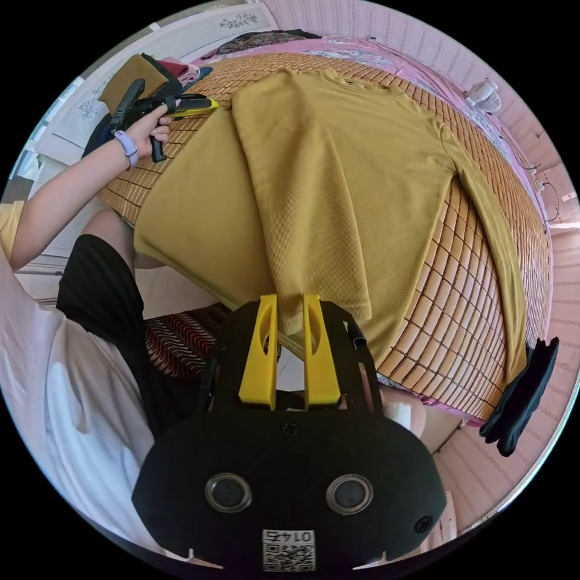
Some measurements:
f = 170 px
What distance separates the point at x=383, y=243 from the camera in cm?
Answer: ~17.1 centimetres
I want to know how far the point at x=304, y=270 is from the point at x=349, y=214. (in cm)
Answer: ~8.0 centimetres
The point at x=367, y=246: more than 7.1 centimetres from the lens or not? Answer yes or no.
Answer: Yes
